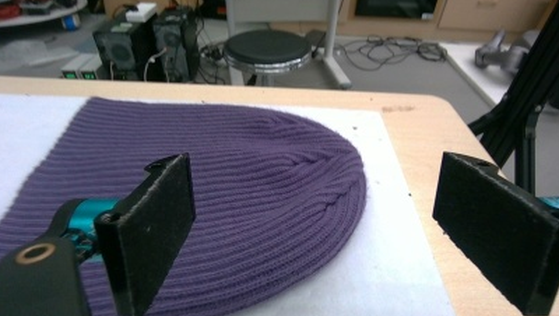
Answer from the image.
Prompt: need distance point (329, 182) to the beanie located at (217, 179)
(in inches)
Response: 3.3 inches.

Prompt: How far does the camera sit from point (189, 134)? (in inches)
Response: 10.6 inches.

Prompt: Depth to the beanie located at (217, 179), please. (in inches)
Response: 9.0 inches.

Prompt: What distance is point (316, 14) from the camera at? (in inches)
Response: 69.7 inches.

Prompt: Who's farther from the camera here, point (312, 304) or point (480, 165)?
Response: Point (312, 304).

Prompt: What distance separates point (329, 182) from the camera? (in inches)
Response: 8.7 inches.

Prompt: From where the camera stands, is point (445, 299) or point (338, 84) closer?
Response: Point (445, 299).

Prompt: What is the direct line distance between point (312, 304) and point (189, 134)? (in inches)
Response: 6.8 inches.

